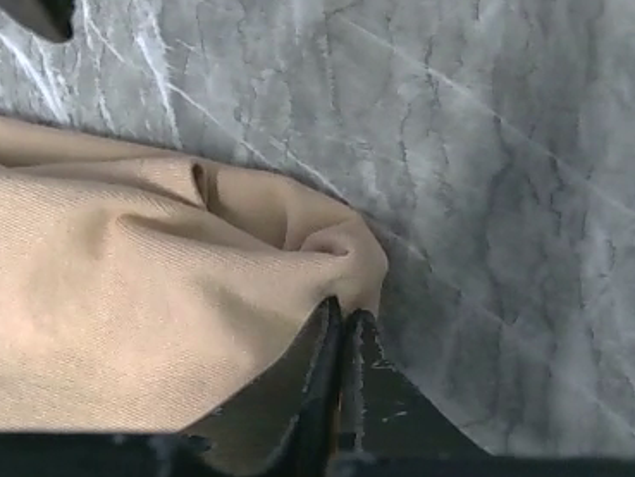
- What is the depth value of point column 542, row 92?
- 13.3 cm
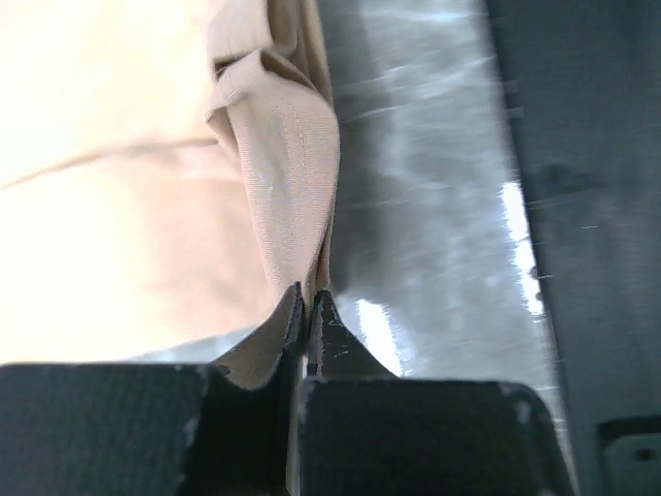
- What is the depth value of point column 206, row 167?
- 20.9 cm
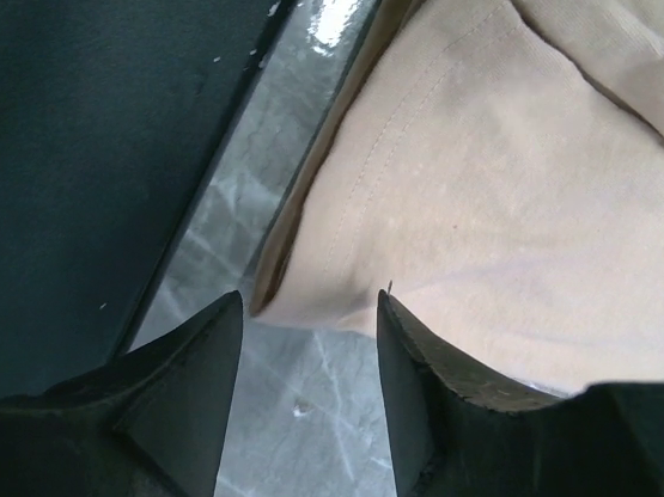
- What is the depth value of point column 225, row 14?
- 12.6 cm
